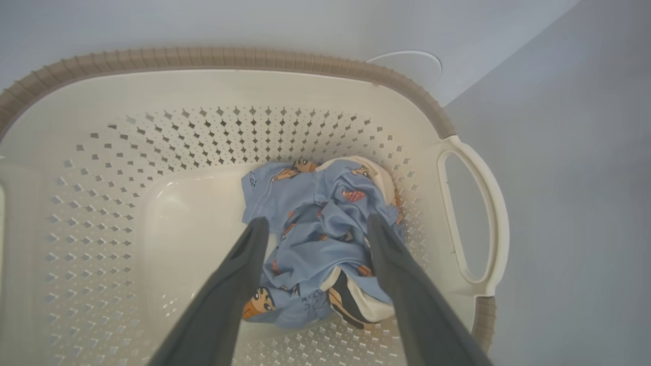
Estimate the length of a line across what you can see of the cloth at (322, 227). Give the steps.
Physical size ≈ 13.5 cm
Edge pixels: (322, 165), (322, 318)
Size in the image = 318 - 165 = 153 px
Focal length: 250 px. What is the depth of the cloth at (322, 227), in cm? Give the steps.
Depth = focal length * physical size / size in the image = 250 * 13.5 / 153 = 22.1 cm
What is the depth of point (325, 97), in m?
0.196
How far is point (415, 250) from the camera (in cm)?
22.0
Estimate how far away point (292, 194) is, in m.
0.218
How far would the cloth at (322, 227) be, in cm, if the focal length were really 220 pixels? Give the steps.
Depth = focal length * physical size / size in the image = 220 * 13.5 / 153 = 19.4 cm
